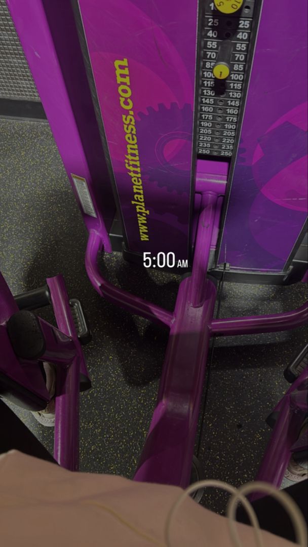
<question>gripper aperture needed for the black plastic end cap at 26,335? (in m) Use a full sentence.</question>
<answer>Edge to edge, the black plastic end cap at 26,335 spans 0.07 m.</answer>
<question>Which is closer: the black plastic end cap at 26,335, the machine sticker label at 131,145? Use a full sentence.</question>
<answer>Weighing the black plastic end cap at 26,335 against the machine sticker label at 131,145 for camera distance, the nearer is the black plastic end cap.</answer>
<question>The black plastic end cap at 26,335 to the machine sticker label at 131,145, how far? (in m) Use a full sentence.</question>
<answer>A straight line from the black plastic end cap at 26,335 to the machine sticker label at 131,145 would be 0.53 m long.</answer>
